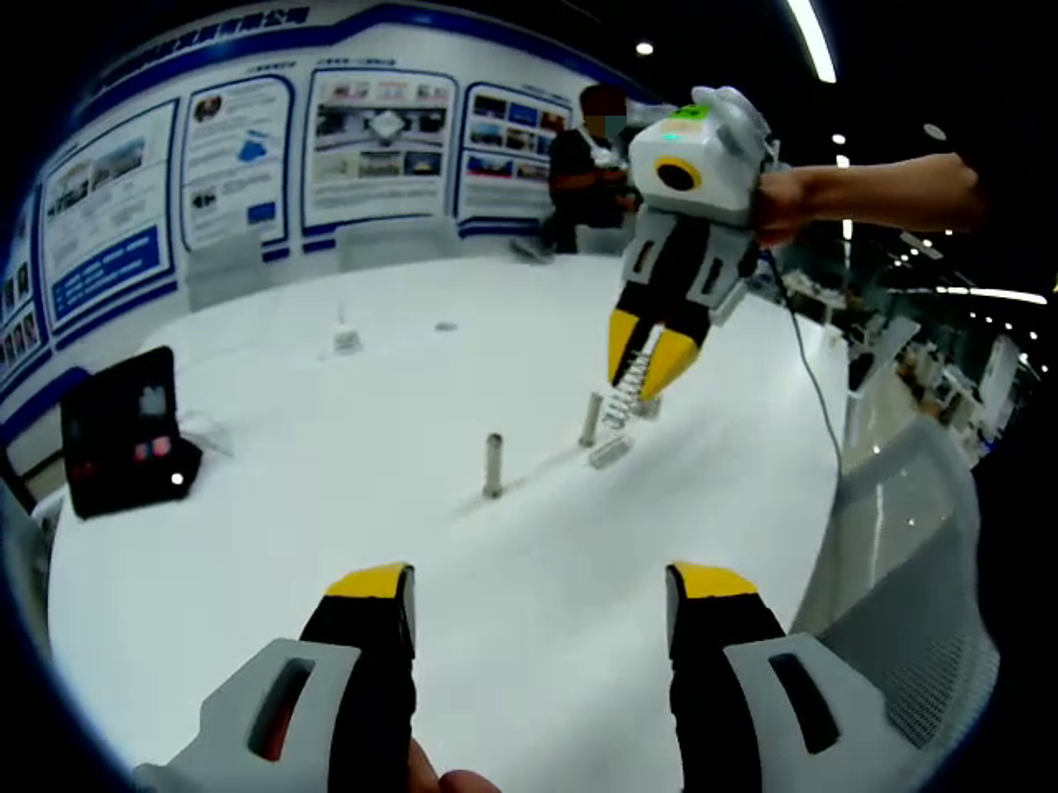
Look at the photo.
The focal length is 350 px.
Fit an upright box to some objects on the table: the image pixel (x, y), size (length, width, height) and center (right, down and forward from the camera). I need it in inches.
small metal cylinder: [493, 488], [0.5, 0.3, 2.3], [-1.0, 2.2, 10.2] in

